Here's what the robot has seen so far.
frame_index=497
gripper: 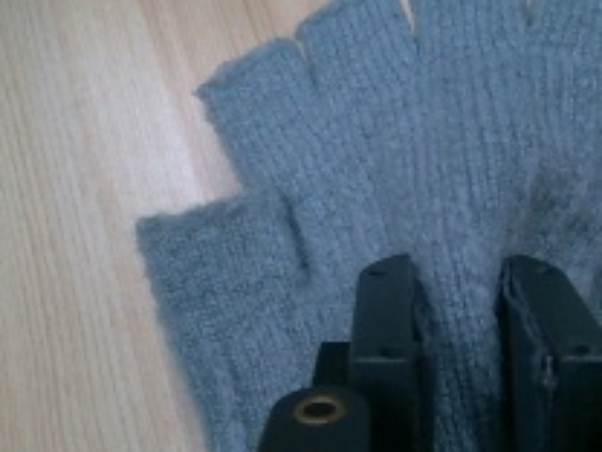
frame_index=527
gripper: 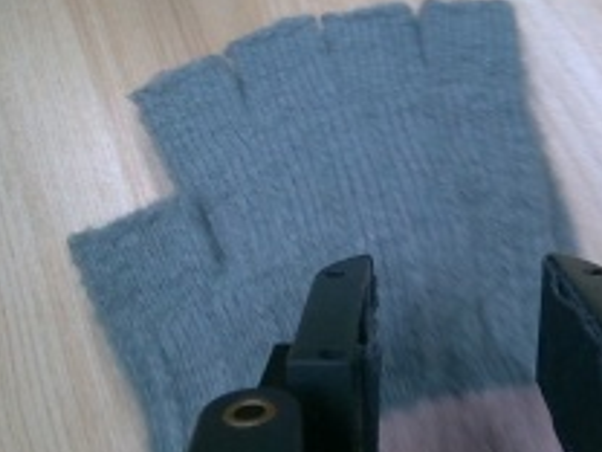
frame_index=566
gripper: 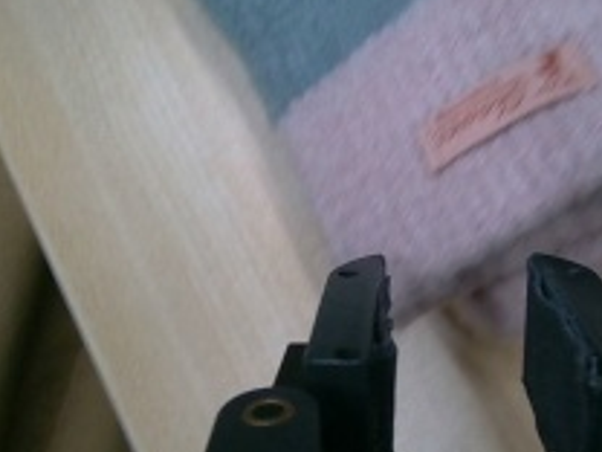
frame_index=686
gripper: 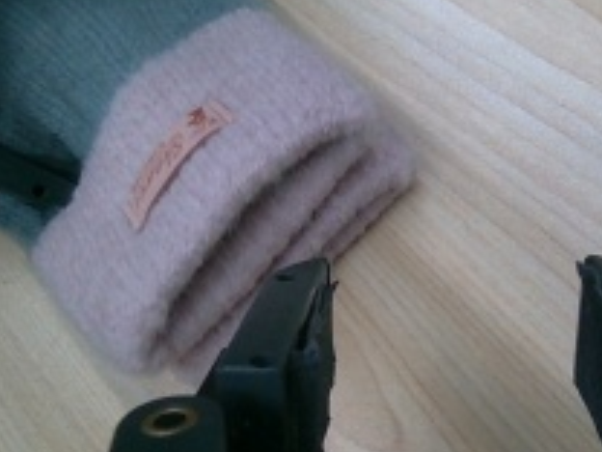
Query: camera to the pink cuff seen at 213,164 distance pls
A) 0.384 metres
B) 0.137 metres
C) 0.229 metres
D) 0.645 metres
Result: B
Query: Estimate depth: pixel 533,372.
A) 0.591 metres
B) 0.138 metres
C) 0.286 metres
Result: B
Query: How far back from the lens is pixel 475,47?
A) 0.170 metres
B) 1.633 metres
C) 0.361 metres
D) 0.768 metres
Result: A
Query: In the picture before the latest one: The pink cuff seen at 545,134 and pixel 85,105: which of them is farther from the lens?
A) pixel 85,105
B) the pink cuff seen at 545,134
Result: A
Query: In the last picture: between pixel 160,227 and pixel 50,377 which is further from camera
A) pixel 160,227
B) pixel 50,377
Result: B
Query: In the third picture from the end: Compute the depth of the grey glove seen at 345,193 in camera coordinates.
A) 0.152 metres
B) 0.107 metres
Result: A
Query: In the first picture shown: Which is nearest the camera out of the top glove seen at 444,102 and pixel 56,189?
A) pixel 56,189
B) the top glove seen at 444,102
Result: B
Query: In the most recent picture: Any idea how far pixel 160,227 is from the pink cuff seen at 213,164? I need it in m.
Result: 0.018 metres
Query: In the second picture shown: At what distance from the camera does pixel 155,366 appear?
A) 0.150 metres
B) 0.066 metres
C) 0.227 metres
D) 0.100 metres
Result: A
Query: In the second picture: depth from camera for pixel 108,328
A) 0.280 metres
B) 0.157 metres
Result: B
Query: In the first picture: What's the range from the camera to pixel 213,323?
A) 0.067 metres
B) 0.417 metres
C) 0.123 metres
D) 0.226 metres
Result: C
